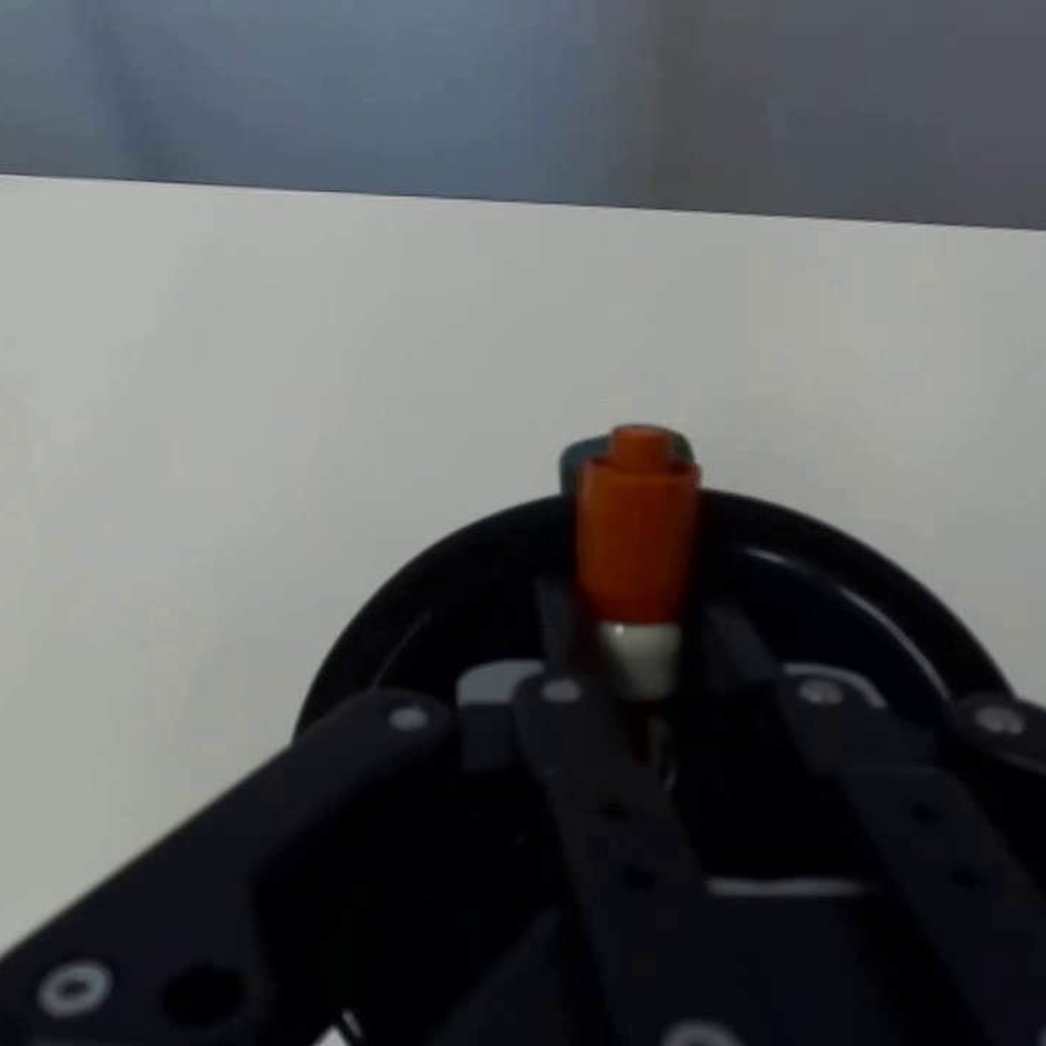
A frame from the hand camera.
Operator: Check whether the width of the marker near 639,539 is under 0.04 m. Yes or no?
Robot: Yes.
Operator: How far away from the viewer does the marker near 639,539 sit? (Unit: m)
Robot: From where the picture was taken, the marker near 639,539 is about 0.155 m away.
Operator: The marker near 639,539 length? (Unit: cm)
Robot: End to end, the marker near 639,539 spans about 4.0 cm.
